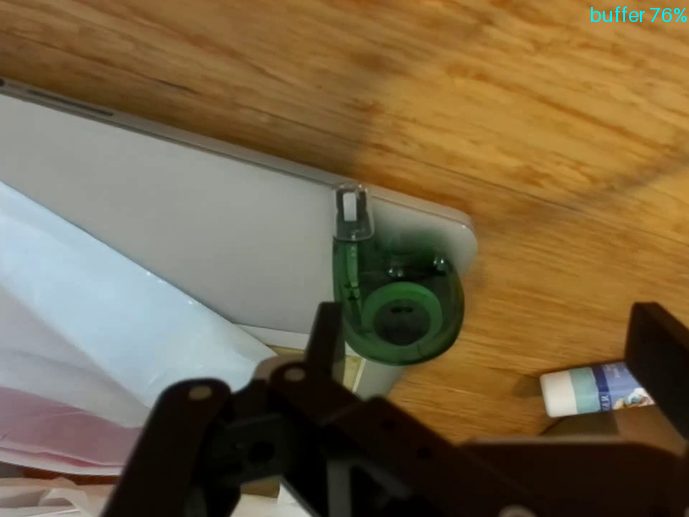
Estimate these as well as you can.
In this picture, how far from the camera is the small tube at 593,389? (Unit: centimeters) 25.6
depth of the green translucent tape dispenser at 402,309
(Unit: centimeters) 19.3
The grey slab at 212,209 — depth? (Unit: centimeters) 20.2
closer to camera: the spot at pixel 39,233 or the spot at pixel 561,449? spot at pixel 561,449
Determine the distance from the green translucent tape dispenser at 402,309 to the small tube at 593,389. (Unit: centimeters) 13.0
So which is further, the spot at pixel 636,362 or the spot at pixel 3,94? spot at pixel 3,94
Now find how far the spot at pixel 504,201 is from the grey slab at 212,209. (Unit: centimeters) 11.2
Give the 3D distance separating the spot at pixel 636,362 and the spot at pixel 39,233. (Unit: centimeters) 20.9
